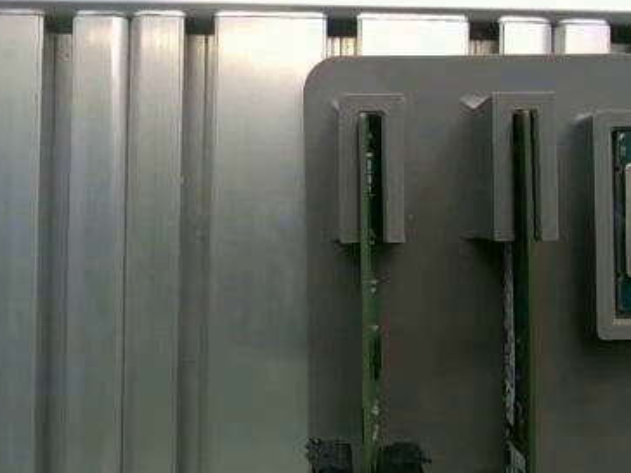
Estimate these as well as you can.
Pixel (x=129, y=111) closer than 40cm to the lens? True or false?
true
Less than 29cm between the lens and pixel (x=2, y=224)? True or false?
true
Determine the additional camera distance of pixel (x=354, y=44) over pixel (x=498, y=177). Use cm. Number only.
3.1
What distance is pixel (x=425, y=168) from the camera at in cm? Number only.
18.1
